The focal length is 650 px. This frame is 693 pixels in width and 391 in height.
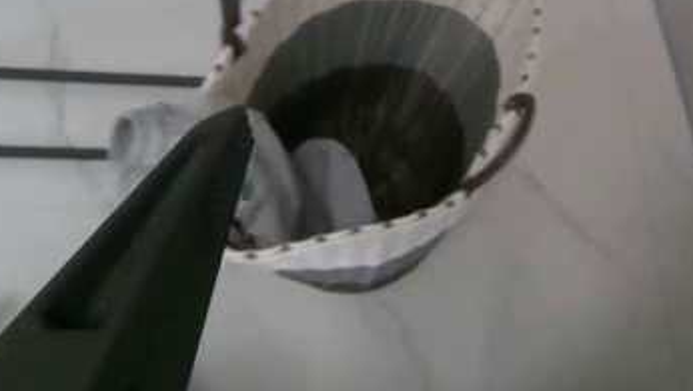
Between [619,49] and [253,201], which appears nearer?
[253,201]

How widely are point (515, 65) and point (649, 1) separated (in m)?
0.758

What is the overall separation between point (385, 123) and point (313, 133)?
0.422 ft

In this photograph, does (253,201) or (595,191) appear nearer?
(253,201)

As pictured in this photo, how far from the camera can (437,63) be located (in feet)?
3.330

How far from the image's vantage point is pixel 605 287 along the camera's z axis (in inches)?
43.97

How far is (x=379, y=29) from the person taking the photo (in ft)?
3.131

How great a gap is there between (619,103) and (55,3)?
1.084 m

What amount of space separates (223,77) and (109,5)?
66.3 centimetres

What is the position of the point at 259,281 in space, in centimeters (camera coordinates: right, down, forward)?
(-13.6, 13.4, 107.8)

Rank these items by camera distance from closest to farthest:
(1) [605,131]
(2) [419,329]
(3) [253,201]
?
(3) [253,201] < (2) [419,329] < (1) [605,131]

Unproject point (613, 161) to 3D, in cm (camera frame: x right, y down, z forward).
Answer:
(51.4, -6.5, 120.0)

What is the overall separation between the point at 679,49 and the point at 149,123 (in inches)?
44.82

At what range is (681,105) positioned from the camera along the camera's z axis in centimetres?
125.9

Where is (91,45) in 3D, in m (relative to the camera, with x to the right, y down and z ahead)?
(-0.448, -0.269, 1.207)

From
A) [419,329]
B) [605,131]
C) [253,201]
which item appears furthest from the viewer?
[605,131]

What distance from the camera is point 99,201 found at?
1.107 m

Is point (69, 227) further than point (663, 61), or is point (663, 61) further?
point (663, 61)

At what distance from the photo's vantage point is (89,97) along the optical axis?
1.170 metres

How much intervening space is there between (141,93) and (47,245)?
0.950 ft

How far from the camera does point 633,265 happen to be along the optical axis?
1133mm

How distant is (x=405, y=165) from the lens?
1130 millimetres

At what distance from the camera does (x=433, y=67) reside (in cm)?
102.9
